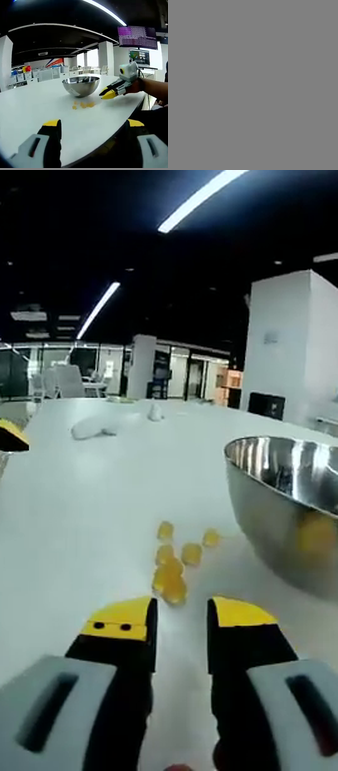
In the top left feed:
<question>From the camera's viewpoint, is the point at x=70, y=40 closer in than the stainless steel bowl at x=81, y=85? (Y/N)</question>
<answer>N</answer>
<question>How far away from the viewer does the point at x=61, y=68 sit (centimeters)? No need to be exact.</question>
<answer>264 centimeters</answer>
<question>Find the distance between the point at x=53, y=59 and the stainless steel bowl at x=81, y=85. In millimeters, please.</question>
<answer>7228 millimeters</answer>
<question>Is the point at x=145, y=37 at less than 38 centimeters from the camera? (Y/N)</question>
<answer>N</answer>
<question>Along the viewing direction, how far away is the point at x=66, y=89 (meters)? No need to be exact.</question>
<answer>0.35 meters</answer>
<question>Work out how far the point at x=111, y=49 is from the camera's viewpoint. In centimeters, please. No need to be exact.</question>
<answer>433 centimeters</answer>
